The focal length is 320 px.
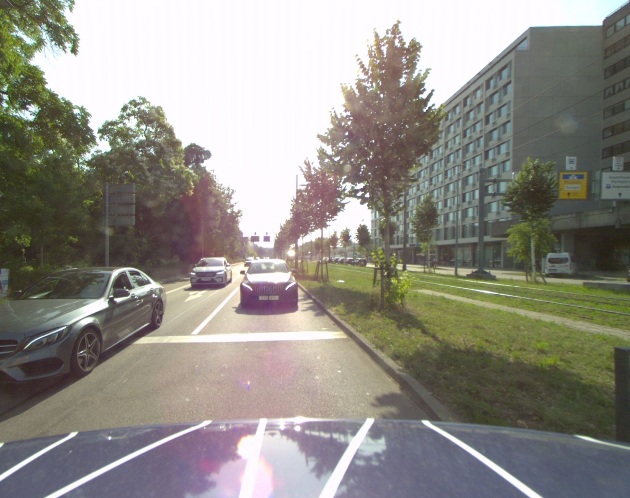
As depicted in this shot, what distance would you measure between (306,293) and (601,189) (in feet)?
72.6

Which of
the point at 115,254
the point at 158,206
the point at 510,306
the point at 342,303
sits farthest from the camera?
the point at 158,206

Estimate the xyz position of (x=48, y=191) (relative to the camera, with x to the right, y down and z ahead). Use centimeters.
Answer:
(-1047, -228, 1087)

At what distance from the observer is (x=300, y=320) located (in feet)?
27.5

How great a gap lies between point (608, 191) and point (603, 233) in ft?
79.2

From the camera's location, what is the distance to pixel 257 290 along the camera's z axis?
30.0 ft

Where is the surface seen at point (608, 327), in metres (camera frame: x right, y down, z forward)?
(6.67, 1.86, 8.56)

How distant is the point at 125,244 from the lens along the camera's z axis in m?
19.0

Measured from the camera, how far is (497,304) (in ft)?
38.8

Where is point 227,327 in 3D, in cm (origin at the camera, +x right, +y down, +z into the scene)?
(-215, 188, 724)

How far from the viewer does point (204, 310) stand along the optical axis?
956 centimetres

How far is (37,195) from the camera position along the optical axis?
11.0 m

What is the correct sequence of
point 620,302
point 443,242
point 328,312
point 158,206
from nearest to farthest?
1. point 328,312
2. point 620,302
3. point 158,206
4. point 443,242

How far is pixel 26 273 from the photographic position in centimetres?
1019

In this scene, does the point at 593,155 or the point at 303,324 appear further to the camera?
the point at 593,155

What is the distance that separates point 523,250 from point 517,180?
18239 mm

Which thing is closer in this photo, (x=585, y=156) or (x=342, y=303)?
(x=342, y=303)

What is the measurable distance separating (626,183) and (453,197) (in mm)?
41450

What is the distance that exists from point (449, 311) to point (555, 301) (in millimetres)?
5570

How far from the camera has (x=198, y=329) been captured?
705cm

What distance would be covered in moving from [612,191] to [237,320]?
27233mm

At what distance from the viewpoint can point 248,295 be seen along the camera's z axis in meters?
9.32

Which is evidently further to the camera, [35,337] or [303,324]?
[303,324]
